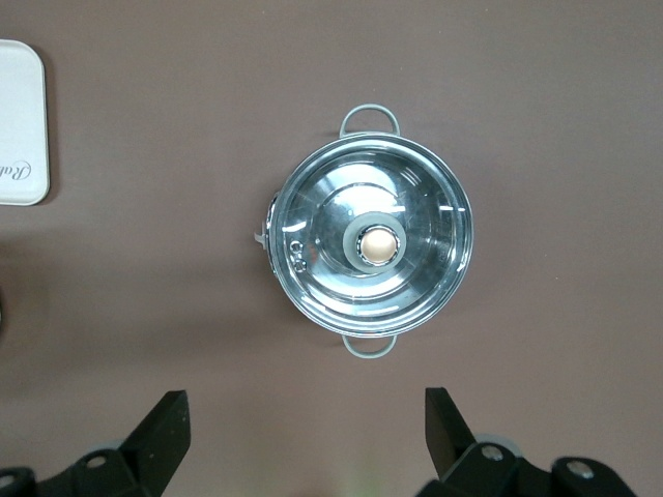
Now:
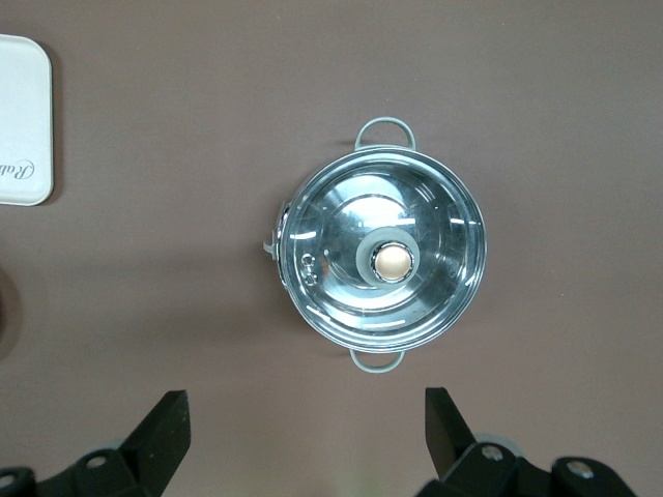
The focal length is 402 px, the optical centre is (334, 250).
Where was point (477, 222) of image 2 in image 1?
[463, 204]
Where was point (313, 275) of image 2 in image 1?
[302, 262]
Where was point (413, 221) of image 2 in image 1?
[403, 208]
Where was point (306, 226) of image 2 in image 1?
[295, 216]
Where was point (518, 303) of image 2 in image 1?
[512, 288]
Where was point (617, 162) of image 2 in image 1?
[606, 143]
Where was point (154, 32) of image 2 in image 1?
[143, 32]
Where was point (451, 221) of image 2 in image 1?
[440, 208]
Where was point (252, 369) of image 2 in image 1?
[249, 360]
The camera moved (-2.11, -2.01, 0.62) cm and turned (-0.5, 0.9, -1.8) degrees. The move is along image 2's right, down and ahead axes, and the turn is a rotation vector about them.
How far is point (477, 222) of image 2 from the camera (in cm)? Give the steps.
Same point in image 1: (463, 204)
Lens distortion: small
Without the rotation = (463, 204) rotated by (0.5, -0.9, 1.8) degrees = (458, 205)
Parallax in x = 458 - 477 = -19 px
Pixels from centre = 458 - 334 = 124 px
Depth = (focal length * move right - pixels from centre * move ahead) / parallax = (402 * (-2.11) - 124 * 0.62) / (-19) = (-848.22 - 76.88) / (-19) = -925.1 / (-19) = 48.7 cm
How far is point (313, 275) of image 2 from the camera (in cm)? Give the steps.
Same point in image 1: (302, 262)
Lens distortion: small
Without the rotation = (302, 262) rotated by (0.5, -0.9, 1.8) degrees = (295, 257)
Parallax in x = 295 - 313 = -18 px
Pixels from centre = 295 - 334 = -39 px
Depth = (focal length * move right - pixels from centre * move ahead) / parallax = (402 * (-2.11) - (-39) * 0.62) / (-18) = (-848.22 - (-24.18)) / (-18) = -824.04 / (-18) = 45.8 cm
